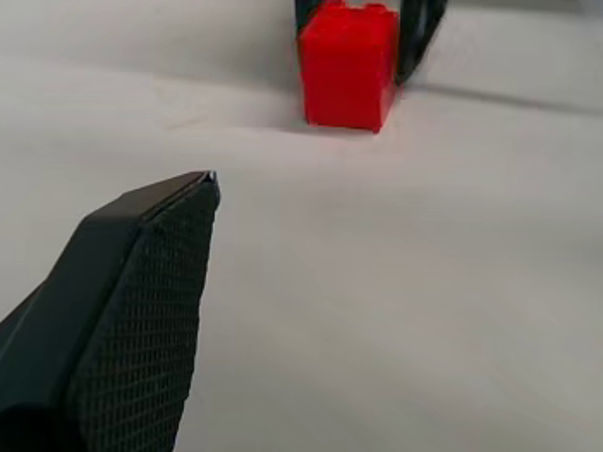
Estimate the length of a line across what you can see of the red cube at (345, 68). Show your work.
Actual size ≈ 4.6 cm
Opposite edges: (340, 126), (352, 6)
Size in the image = √((352 - 340)² + (126 - 6)²) = 121 px
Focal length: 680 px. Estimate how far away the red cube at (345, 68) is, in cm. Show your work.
Depth = focal length × actual size / size in the image = 680 × 4.6 / 121 = 25.9 cm
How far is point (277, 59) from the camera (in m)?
0.32
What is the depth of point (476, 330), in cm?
18.3
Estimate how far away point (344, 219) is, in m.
0.22
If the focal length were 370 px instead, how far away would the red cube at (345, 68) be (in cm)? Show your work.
Depth = focal length × actual size / size in the image = 370 × 4.6 / 121 = 14.1 cm
